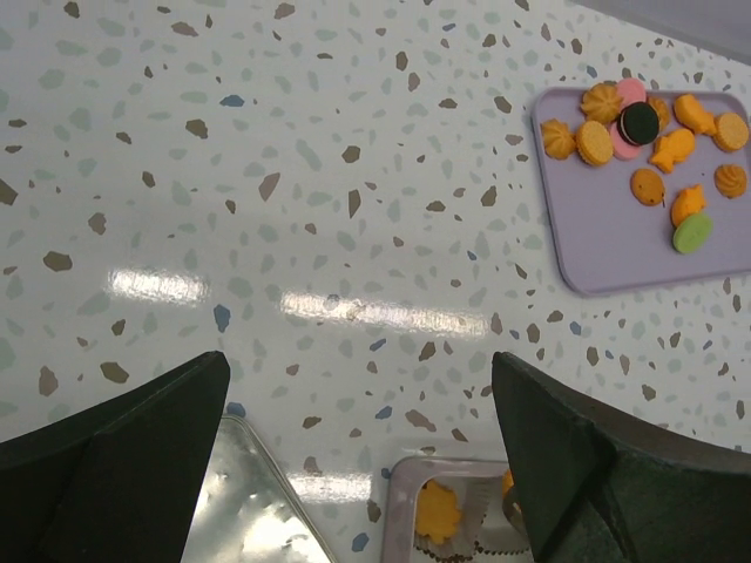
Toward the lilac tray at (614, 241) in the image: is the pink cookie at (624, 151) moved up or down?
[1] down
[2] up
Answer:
1
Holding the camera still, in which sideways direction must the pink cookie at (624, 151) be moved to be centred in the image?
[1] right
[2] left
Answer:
2
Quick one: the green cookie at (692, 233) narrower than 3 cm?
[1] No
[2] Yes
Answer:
1
